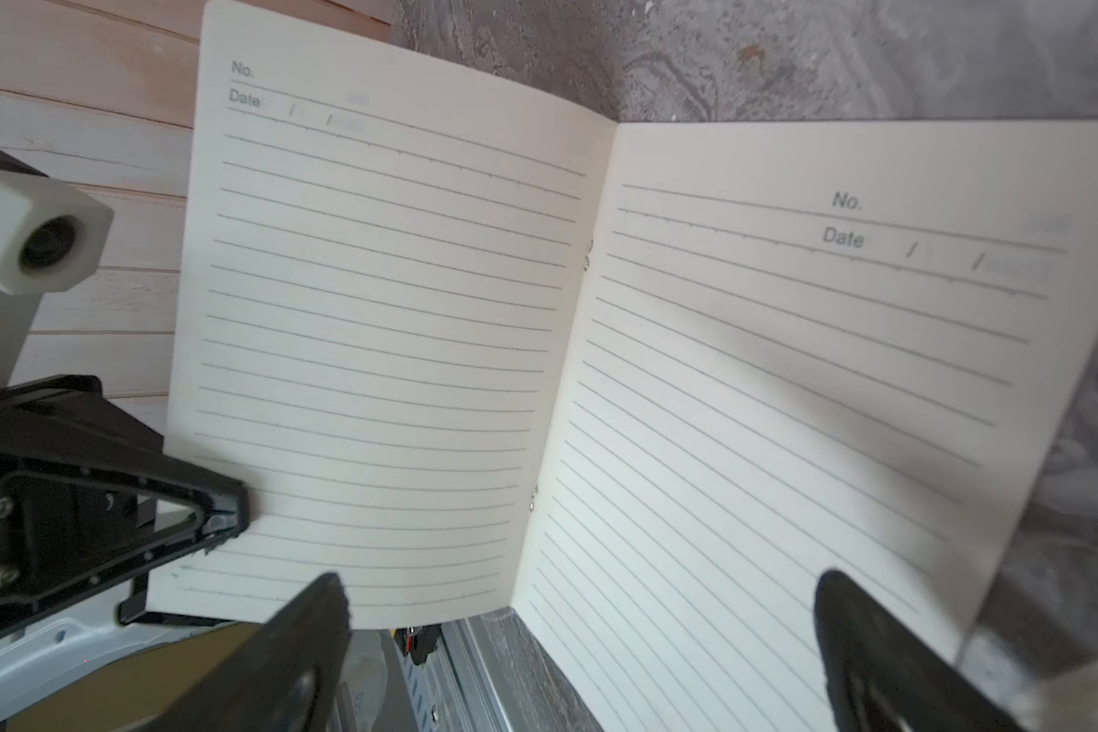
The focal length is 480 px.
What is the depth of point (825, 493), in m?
0.12
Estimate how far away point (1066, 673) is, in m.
0.09
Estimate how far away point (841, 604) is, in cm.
8.7
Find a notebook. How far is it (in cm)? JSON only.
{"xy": [585, 371], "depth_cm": 19.8}
